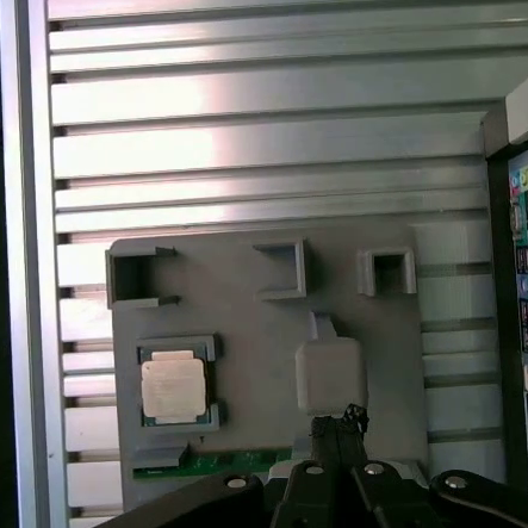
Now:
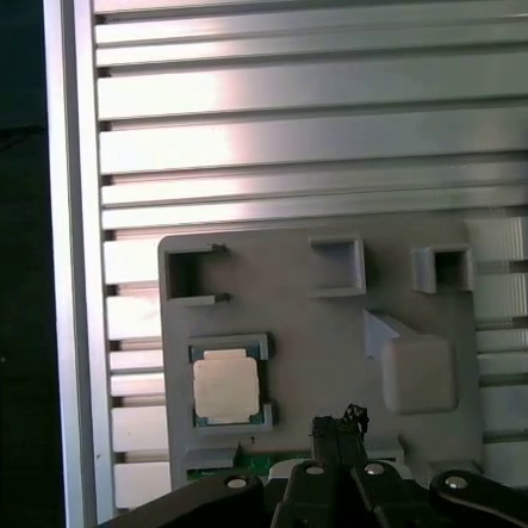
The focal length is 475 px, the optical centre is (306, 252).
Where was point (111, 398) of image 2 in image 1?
[64, 399]
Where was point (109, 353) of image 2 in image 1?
[62, 354]
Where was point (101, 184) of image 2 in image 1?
[56, 188]
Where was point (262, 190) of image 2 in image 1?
[216, 193]
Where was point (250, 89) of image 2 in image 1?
[204, 95]
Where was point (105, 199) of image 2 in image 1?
[59, 203]
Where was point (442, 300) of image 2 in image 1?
[388, 303]
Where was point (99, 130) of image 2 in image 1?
[53, 135]
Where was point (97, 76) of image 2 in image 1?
[51, 82]
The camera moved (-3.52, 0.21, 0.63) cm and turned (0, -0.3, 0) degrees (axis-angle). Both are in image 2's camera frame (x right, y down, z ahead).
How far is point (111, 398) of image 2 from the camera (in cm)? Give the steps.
In image 1: (64, 399)
Lens distortion: small
With the camera's turn undone = (64, 399) rotated by (0, 0.3, 0) degrees = (67, 399)
Parallax in x = 67 - 111 = -44 px
Pixels from centre = 67 - 306 = -239 px
Depth = (focal length · move right - pixels from centre · move ahead) / parallax = (475 · (-3.52) - (-239) · 0.63) / (-44) = (-1672 - (-150.57)) / (-44) = -1521.43 / (-44) = 34.6 cm
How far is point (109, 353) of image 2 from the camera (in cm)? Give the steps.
In image 1: (62, 354)
Lens distortion: small
With the camera's turn undone = (62, 354) rotated by (0, 0.3, 0) degrees = (65, 354)
Parallax in x = 65 - 109 = -44 px
Pixels from centre = 65 - 306 = -241 px
Depth = (focal length · move right - pixels from centre · move ahead) / parallax = (475 · (-3.52) - (-241) · 0.63) / (-44) = (-1672 - (-151.83)) / (-44) = -1520.17 / (-44) = 34.5 cm
